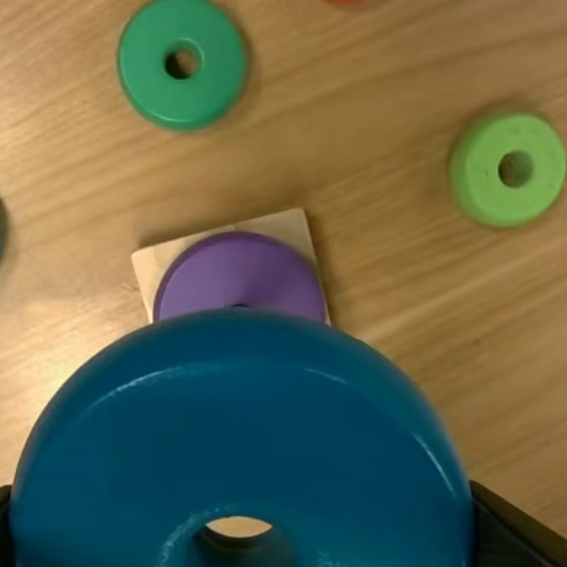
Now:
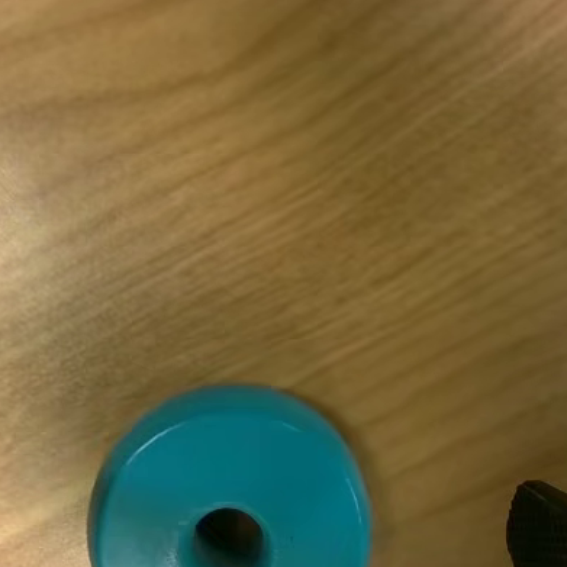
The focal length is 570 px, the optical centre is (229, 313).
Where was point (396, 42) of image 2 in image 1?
[20, 1]
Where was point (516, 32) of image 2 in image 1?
[81, 0]
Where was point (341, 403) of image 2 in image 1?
out of view
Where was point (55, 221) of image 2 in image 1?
out of view
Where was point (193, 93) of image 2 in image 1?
out of view
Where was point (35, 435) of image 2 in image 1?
out of view
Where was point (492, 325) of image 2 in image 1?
[69, 150]
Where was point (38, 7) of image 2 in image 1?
out of view
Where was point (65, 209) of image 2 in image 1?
out of view
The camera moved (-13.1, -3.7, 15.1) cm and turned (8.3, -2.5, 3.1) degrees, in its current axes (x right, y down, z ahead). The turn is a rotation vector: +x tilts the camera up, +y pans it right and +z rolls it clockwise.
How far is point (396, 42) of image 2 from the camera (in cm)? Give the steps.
In image 1: (20, 1)
Lens distortion: small
Corrected for the turn = (20, 1) rotated by (-8.3, 2.5, -3.1) degrees = (47, 115)
Shift in x = 47 − 396 = -349 px
Pixels from centre = 47 − 229 = -182 px
Depth = (focal length × move right − pixels from centre × move ahead) ÷ shift = (570 × (-13.1) − (-182) × 15.1) ÷ (-349) = (-7467 − (-2748.2)) ÷ (-349) = -4718.8 ÷ (-349) = 13.5 cm
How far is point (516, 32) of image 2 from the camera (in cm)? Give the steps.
In image 1: (81, 0)
Lens distortion: small
Corrected for the turn = (81, 0) rotated by (-8.3, 2.5, -3.1) degrees = (102, 110)
Shift in x = 102 − 516 = -414 px
Pixels from centre = 102 − 229 = -127 px
Depth = (focal length × move right − pixels from centre × move ahead) ÷ shift = (570 × (-13.1) − (-127) × 15.1) ÷ (-414) = (-7467 − (-1917.7)) ÷ (-414) = -5549.3 ÷ (-414) = 13.4 cm
